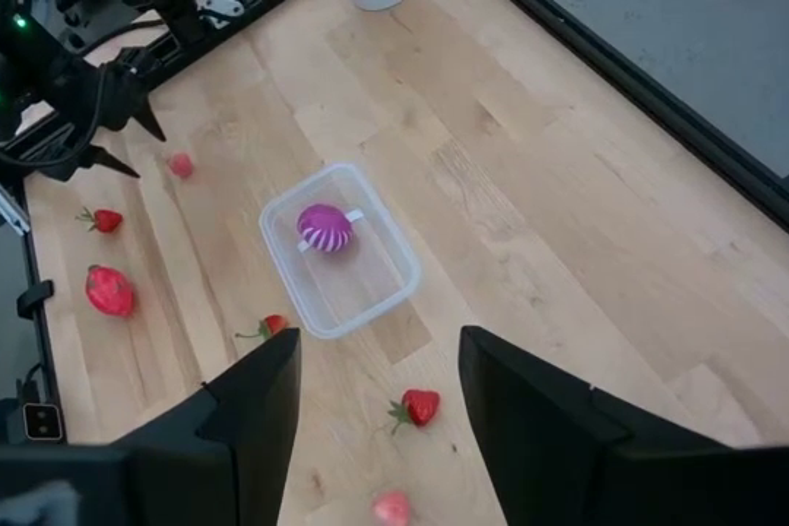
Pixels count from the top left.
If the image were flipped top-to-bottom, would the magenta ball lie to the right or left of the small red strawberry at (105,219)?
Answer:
right
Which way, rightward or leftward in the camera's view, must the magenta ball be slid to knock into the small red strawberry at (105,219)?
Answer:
leftward
